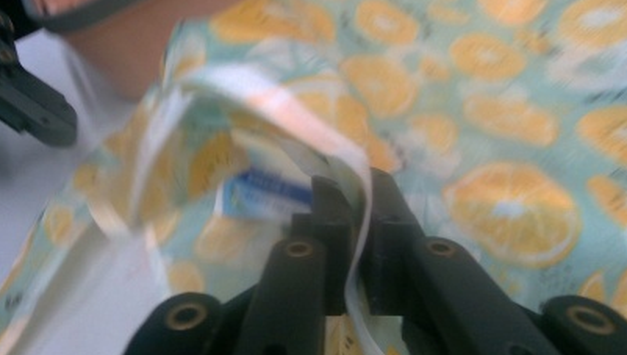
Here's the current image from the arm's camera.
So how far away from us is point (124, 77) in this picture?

Maybe 28.0 cm.

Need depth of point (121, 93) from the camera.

Somewhere near 29.7 cm.

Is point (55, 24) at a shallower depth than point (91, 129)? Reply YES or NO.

YES.

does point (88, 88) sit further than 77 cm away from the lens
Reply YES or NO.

NO.

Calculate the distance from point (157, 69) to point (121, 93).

About 4.3 cm.

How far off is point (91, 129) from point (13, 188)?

roughly 7.1 cm

